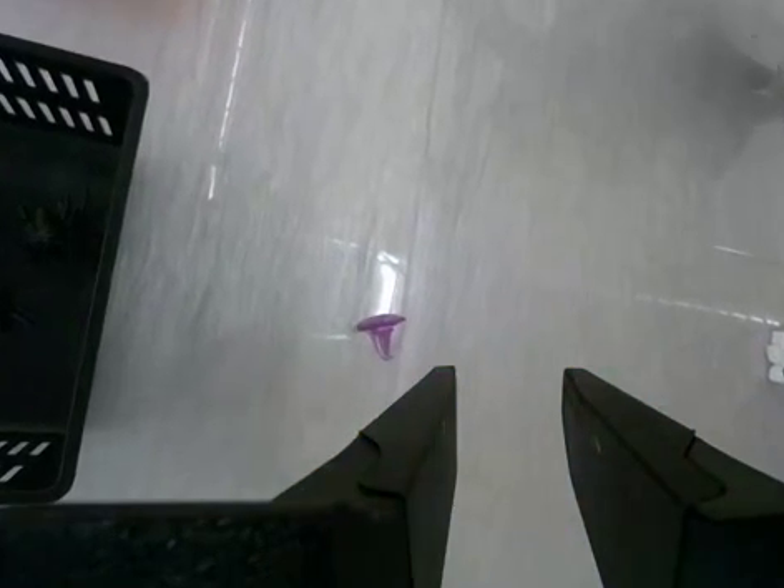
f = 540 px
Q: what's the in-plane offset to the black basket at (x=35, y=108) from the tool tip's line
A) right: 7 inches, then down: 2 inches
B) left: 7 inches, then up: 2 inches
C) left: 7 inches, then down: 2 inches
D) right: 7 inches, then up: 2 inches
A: B) left: 7 inches, then up: 2 inches
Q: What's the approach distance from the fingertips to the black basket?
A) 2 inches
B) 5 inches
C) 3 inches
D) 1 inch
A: B) 5 inches
